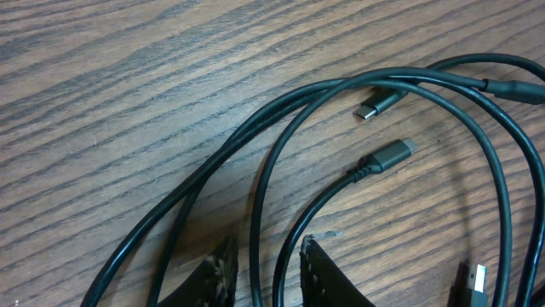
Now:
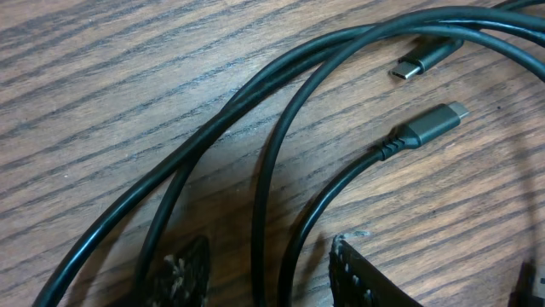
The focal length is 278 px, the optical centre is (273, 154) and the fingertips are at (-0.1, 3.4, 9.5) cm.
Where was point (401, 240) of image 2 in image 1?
[364, 245]
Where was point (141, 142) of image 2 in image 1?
[161, 169]
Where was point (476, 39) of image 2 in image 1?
[415, 91]
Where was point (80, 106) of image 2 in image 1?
[114, 140]
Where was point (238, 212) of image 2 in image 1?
[235, 223]
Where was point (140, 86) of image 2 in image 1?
[160, 125]
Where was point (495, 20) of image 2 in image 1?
[429, 76]
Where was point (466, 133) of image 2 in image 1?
[414, 160]
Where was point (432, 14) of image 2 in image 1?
[382, 73]
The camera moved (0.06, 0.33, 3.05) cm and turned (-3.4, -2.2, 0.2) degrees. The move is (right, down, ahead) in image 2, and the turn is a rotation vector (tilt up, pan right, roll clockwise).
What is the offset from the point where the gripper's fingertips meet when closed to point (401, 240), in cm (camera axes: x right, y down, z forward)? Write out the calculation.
In image 1: (364, 245)
Lens distortion: small
Without the rotation = (364, 245) rotated by (3.4, 2.2, -0.2) degrees = (375, 228)
Disparity in x = 375 - 401 = -26 px
Pixels from centre = 375 - 273 = 102 px
Depth = (focal length * move right - pixels from centre * move ahead) / disparity = (278 * 0.06 - 102 * 3.05) / (-26) = (16.68 - 311.1) / (-26) = -294.42 / (-26) = 11.3 cm
Right of the camera = (x - centre x) * depth / focal length = (401 - 273) * 11.3 / 278 = 5.2 cm
Down from the camera = (y - centre y) * depth / focal length = (240 - 154) * 11.3 / 278 = 3.5 cm
From the fingertips = (right, down, depth) - fingertips = (5.2, 3.5, 11.3) - (-0.1, 3.4, 9.5) = (5.3, 0.1, 1.8) cm
Would the fingertips close on that exact spot? no
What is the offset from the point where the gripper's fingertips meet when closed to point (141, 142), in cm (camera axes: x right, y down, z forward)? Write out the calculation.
In image 1: (161, 169)
Lens distortion: small
Without the rotation = (161, 169) rotated by (3.4, 2.2, -0.2) degrees = (173, 153)
Disparity in x = 173 - 141 = 32 px
Pixels from centre = 173 - 273 = -100 px
Depth = (focal length * move right - pixels from centre * move ahead) / disparity = (278 * 0.06 - (-100) * 3.05) / 32 = (16.68 - (-305)) / 32 = 321.68 / 32 = 10.1 cm
Right of the camera = (x - centre x) * depth / focal length = (141 - 273) * 10.1 / 278 = -4.8 cm
Down from the camera = (y - centre y) * depth / focal length = (142 - 154) * 10.1 / 278 = -0.4 cm
From the fingertips = (right, down, depth) - fingertips = (-4.8, -0.4, 10.1) - (-0.1, 3.4, 9.5) = (-4.7, -3.8, 0.6) cm
Would the fingertips close on that exact spot? no
